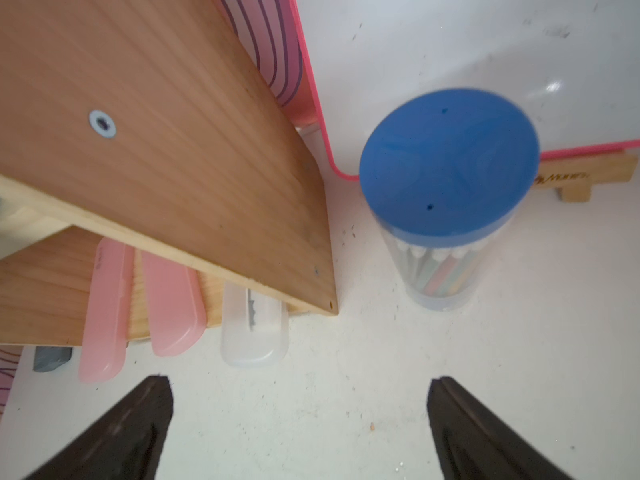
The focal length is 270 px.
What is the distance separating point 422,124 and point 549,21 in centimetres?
15.8

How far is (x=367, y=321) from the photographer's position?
12.23 inches

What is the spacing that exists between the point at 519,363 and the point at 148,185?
312 millimetres

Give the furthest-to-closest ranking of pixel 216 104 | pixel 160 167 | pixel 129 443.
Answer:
pixel 216 104 → pixel 160 167 → pixel 129 443

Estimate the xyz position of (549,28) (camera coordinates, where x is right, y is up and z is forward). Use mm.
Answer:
(161, 139, 200)

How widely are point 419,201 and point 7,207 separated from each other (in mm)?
160

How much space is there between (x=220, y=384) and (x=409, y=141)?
36.6 centimetres

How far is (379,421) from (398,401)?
27mm

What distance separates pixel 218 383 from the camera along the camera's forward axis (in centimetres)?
35.8

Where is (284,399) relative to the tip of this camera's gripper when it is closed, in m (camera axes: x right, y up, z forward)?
(-0.038, -0.126, 0.222)

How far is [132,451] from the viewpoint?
0.077 m

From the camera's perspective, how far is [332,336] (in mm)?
320

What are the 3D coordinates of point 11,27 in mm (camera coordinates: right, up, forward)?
(-102, 65, 82)

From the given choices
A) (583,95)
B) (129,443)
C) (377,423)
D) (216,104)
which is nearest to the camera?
(129,443)

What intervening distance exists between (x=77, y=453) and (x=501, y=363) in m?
0.298

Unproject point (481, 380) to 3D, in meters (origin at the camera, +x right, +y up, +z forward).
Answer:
(0.146, -0.119, 0.255)

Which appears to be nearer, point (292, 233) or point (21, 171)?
point (21, 171)

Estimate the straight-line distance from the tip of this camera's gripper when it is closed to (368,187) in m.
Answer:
0.086

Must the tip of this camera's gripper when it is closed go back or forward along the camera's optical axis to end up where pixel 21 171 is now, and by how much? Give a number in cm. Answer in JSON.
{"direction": "back", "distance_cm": 1.9}

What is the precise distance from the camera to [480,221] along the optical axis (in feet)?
0.348

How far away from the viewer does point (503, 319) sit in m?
0.264

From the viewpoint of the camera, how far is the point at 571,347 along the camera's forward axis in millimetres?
240

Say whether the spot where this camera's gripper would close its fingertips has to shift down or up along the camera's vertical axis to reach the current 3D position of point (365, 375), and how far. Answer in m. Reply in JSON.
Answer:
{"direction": "down", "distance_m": 0.085}

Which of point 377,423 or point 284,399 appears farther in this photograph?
point 284,399

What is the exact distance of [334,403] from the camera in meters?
0.295

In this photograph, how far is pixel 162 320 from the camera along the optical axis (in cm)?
32.5

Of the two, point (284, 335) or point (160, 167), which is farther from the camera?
point (284, 335)
